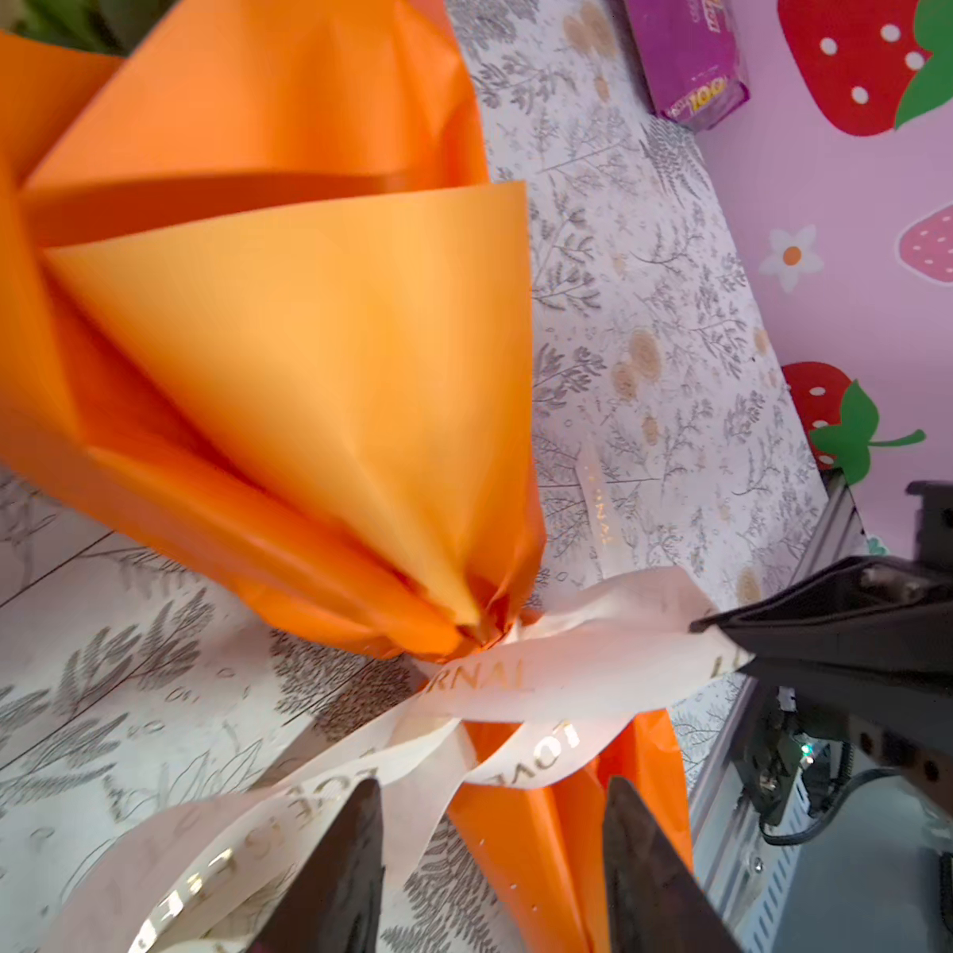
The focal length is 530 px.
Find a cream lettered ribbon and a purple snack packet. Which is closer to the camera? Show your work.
Cream lettered ribbon: at (611, 657), depth: about 16.3 cm
Purple snack packet: at (686, 37), depth: about 43.3 cm
Comparison: 16.3 < 43.3
Answer: cream lettered ribbon
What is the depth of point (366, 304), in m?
0.132
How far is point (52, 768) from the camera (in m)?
0.156
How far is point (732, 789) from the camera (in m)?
0.378
